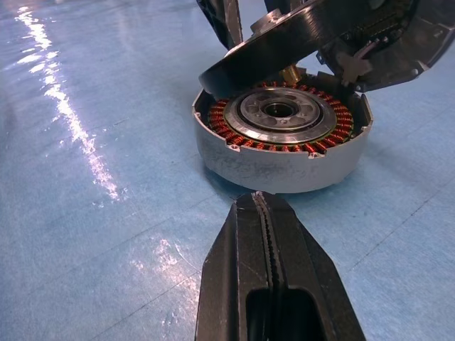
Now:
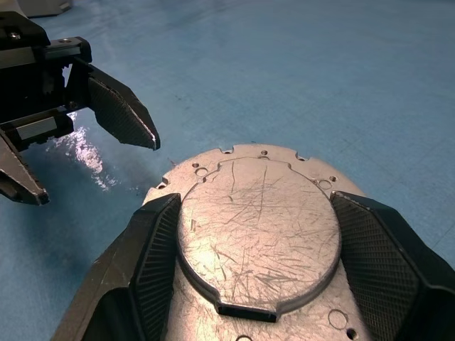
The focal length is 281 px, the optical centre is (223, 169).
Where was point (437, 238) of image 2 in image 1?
[418, 137]
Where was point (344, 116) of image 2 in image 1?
hidden
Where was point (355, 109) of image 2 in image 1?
hidden
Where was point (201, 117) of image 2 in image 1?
hidden
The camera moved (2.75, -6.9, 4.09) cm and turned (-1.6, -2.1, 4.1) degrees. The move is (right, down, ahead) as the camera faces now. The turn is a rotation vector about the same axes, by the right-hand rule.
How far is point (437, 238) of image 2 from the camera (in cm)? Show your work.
Match in image 1: (418, 137)
Lens distortion: small
Without the rotation = (418, 137) rotated by (1.6, 2.1, -4.1) degrees = (431, 113)
Parallax in y = 113 - 238 = -125 px
Pixels from centre = 113 - 169 = -56 px
Depth = (focal length * move down - pixels from centre * move ahead) / parallax = (281 * (-6.9) - (-56) * 4.09) / (-125) = (-1938.9 - (-229.04)) / (-125) = -1709.86 / (-125) = 13.7 cm
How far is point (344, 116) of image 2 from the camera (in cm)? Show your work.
Match in image 1: hidden, so can't triangulate
Depth ~ 21.5 cm
